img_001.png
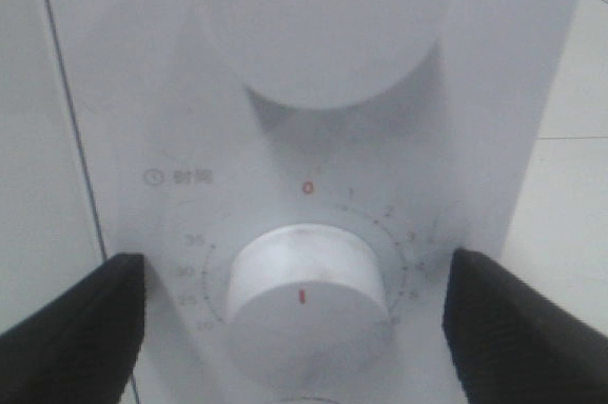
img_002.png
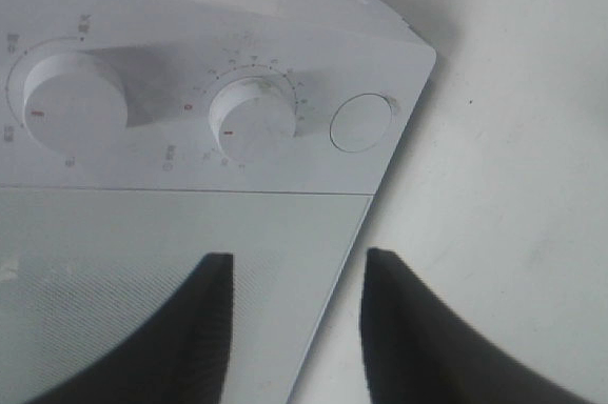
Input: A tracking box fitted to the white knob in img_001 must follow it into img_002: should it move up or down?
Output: up
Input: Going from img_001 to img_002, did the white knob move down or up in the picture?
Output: up
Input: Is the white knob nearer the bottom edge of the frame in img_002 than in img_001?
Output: no
